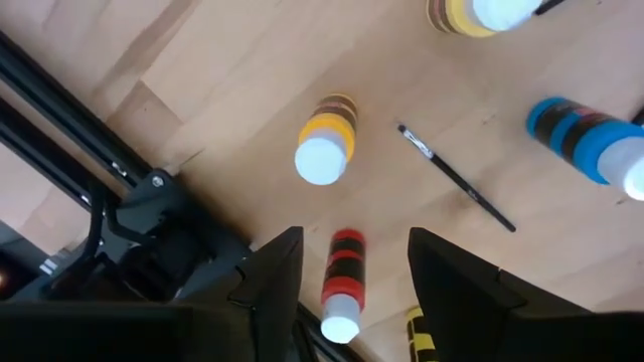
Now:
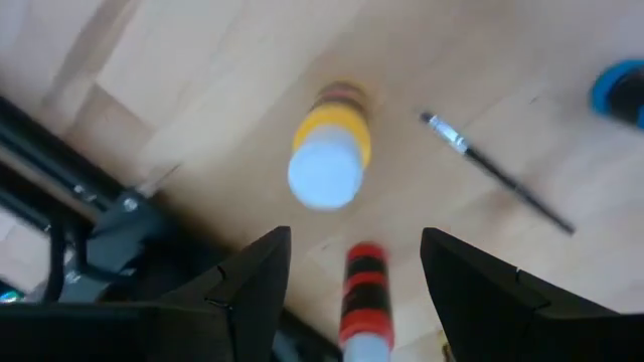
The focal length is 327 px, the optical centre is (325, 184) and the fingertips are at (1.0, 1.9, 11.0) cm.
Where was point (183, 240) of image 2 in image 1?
[198, 215]
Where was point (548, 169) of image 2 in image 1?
[495, 177]
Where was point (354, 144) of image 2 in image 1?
[344, 145]
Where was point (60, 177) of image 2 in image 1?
[101, 153]
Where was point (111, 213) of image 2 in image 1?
[139, 188]
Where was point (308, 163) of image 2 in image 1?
[308, 157]
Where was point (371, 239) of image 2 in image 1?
[354, 226]
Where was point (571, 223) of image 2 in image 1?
[512, 223]
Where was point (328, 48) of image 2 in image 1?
[330, 68]
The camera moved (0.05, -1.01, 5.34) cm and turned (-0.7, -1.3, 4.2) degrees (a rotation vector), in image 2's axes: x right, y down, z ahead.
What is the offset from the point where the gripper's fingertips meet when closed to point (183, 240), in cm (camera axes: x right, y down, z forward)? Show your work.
Same point in image 1: (198, 215)
Lens distortion: small
With the camera's turn undone = (198, 215) rotated by (0.7, 1.3, -4.2) degrees = (209, 220)
Parallax in x = 209 - 183 = 26 px
Pixels from centre = 209 - 325 = -116 px
Depth = (focal length * move right - pixels from centre * move ahead) / parallax = (327 * 0.05 - (-116) * 5.34) / 26 = (16.35 - (-619.44)) / 26 = 635.79 / 26 = 24.5 cm
Right of the camera = (x - centre x) * depth / focal length = (183 - 325) * 24.5 / 327 = -10.6 cm
Down from the camera = (y - centre y) * depth / focal length = (240 - 184) * 24.5 / 327 = 4.2 cm
From the fingertips = (right, down, depth) - fingertips = (-10.6, 4.2, 24.5) - (1.0, 1.9, 11.0) = (-11.6, 2.3, 13.5) cm
Is that point where the fingertips would close? no
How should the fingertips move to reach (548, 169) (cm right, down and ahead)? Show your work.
Same point in image 1: (495, 177)
Lens distortion: small
With the camera's turn undone = (495, 177) rotated by (0.7, 1.3, -4.2) degrees = (503, 160)
Parallax in x = 503 - 548 = -45 px
Pixels from centre = 503 - 325 = 178 px
Depth = (focal length * move right - pixels from centre * move ahead) / parallax = (327 * 0.05 - 178 * 5.34) / (-45) = (16.35 - 950.52) / (-45) = -934.17 / (-45) = 20.8 cm
Right of the camera: about 14.4 cm
Down from the camera: about -1.0 cm
From the fingertips = (right, down, depth) - fingertips = (14.4, -1.0, 20.8) - (1.0, 1.9, 11.0) = (13.4, -2.9, 9.8) cm
Is that point where the fingertips would close? no
